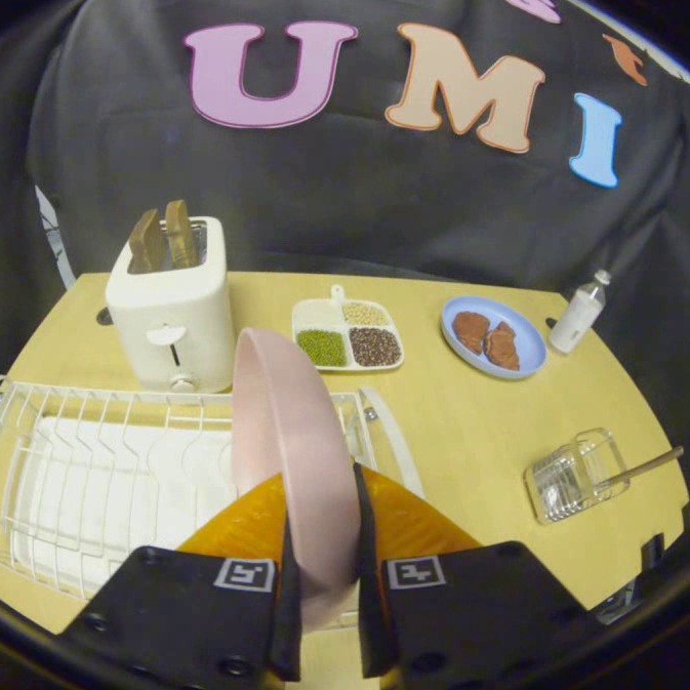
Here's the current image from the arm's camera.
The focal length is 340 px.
**how wide would u say the small divided tray at (329, 319) is
[inches] Roughly is fine. Leave out the unit.**
7

